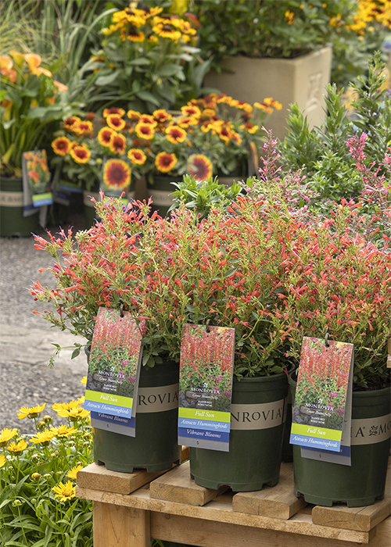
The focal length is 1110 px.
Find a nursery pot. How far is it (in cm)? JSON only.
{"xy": [148, 427], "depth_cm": 179.9}
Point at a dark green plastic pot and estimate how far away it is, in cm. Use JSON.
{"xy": [248, 438], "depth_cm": 173.1}
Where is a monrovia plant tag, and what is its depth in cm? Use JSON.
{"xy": [205, 387], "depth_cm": 172.6}
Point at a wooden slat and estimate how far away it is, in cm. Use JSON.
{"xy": [228, 516], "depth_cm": 174.0}
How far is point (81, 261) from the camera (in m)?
1.813
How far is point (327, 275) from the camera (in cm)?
170.8
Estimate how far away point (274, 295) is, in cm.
176.8
